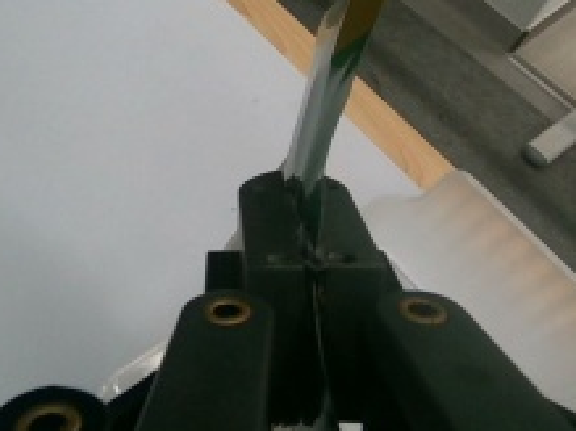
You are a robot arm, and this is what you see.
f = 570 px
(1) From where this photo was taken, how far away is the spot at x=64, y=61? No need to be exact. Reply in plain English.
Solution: The photo places the spot at x=64, y=61 at a depth of 40 cm.
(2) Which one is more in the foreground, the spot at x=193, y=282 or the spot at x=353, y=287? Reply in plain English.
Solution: In the comparison between the spot at x=193, y=282 and the spot at x=353, y=287, the closer to the camera is the spot at x=353, y=287.
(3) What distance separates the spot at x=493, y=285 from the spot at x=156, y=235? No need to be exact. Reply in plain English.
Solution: From the spot at x=493, y=285 to the spot at x=156, y=235 it is 21 cm.
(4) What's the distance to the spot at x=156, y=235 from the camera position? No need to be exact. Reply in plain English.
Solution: The camera's distance to the spot at x=156, y=235 comes out to 35 cm.
